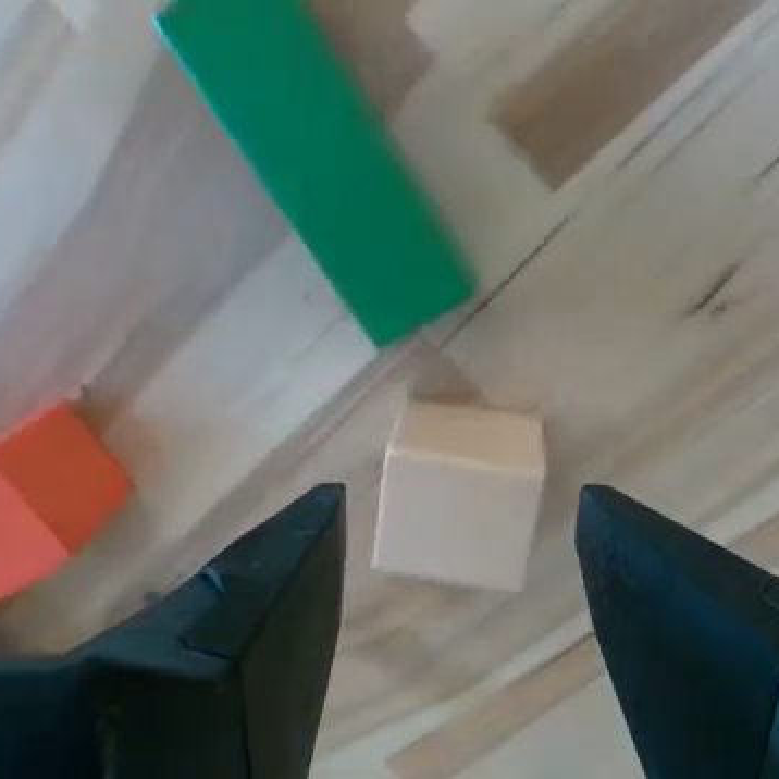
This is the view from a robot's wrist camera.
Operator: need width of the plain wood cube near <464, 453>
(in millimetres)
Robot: Roughly 31 mm.
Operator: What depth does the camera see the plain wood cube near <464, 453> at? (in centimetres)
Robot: Close to 13.9 cm.
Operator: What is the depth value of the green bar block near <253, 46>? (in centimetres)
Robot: Looks like 12.4 cm.
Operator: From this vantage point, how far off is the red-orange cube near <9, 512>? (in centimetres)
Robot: Close to 14.9 cm.
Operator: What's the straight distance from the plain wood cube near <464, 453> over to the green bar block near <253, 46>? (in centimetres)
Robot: They're about 8.4 cm apart.
